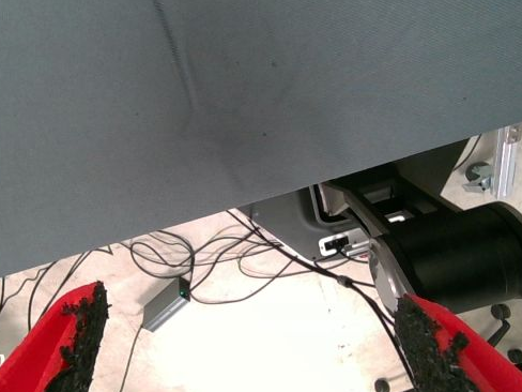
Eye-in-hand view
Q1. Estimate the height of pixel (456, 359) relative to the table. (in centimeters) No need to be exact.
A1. 17 cm

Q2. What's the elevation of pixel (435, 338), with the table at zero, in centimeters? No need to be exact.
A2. 16 cm

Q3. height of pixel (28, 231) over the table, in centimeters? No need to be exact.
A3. 0 cm

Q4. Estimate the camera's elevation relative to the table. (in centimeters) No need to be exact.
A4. 21 cm

